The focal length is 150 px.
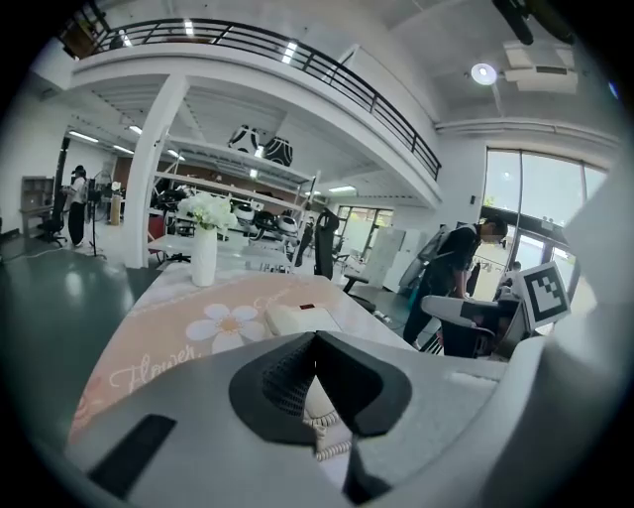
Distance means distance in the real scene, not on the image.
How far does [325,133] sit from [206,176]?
5212 millimetres

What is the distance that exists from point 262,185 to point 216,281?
655.5 centimetres

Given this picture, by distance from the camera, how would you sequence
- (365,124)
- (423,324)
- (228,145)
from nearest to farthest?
(423,324), (228,145), (365,124)

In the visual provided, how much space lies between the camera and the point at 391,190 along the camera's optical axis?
370.9 cm

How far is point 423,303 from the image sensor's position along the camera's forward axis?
0.156m

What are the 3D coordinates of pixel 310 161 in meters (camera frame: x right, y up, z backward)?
(-0.115, 2.394, -3.418)

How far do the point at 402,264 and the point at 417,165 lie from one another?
7.254 feet

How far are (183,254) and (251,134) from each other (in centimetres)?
218.9

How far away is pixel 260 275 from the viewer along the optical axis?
1.908 ft

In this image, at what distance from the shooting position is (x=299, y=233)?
194.8 centimetres

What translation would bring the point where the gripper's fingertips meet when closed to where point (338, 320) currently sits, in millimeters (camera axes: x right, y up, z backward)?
(61, -141, -315)

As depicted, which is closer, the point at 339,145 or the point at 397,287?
the point at 339,145

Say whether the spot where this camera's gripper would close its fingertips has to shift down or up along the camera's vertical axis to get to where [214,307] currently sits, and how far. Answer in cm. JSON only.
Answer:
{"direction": "down", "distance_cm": 7.5}

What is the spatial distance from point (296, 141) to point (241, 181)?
4064 mm

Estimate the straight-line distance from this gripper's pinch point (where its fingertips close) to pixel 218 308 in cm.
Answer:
34.0

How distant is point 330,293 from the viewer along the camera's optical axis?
0.605 m

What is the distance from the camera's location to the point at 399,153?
2.040 meters

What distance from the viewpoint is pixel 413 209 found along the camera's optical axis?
357.6cm

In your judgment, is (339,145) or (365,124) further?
(339,145)

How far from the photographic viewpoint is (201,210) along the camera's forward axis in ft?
0.919

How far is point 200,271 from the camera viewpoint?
36.5 centimetres

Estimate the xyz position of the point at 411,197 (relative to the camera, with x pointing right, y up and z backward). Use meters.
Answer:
(2.666, 1.609, -3.585)

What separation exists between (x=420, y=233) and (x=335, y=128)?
2.879 m

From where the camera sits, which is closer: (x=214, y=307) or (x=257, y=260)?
(x=214, y=307)

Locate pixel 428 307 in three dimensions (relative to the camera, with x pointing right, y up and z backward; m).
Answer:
(0.135, -0.061, -0.149)

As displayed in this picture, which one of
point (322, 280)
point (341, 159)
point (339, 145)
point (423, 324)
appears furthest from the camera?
point (341, 159)

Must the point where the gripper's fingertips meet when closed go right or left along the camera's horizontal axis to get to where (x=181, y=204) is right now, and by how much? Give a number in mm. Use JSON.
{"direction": "left", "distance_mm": 338}
